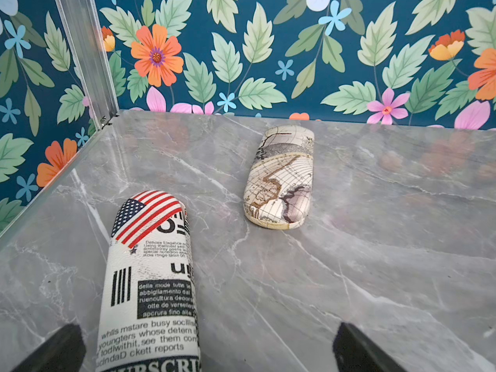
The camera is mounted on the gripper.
Lateral shift needed to align the end effector with the map-print case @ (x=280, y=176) in centimeters? Just the number. Count left as positive.
-6.3
What's the distance to the map-print case from the camera position in centimeters? Just the number.
24.2
